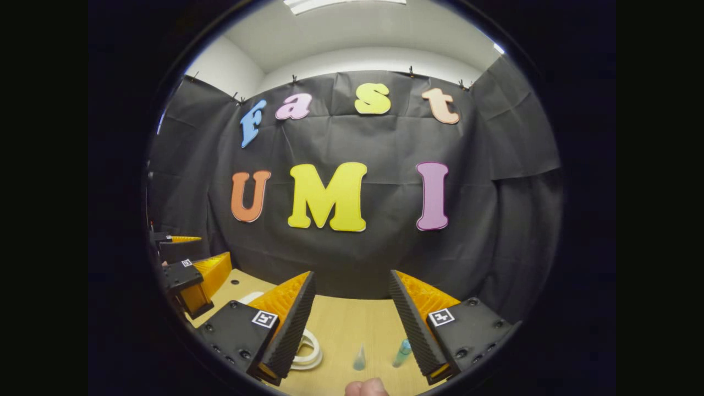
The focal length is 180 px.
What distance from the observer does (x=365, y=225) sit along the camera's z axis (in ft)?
2.276

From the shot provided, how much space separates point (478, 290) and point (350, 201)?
2.901 ft

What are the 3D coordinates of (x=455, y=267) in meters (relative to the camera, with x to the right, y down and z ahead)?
(0.469, 0.340, 0.646)

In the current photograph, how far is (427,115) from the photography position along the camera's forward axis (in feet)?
2.513

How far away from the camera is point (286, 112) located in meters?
0.907

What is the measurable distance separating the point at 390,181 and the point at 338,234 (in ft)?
1.080

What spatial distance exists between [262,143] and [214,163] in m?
0.500

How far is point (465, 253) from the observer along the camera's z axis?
65.2 centimetres

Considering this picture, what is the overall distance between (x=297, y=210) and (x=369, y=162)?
0.404m

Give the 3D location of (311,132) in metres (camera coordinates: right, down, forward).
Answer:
(-0.215, -0.412, 0.828)

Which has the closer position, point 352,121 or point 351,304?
point 351,304

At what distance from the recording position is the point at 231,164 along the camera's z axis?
98.4 centimetres

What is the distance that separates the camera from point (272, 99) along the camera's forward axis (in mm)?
987

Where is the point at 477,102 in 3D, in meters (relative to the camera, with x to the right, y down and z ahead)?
(0.896, -0.810, 0.795)

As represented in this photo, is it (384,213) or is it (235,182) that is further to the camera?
(235,182)

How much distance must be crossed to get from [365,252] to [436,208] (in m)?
0.360

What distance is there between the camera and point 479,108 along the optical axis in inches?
31.24

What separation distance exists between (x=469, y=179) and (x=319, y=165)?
0.736 m

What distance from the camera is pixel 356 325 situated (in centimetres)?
47.3

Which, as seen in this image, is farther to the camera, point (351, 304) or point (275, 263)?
point (275, 263)

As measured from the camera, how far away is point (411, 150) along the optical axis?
2.398 feet
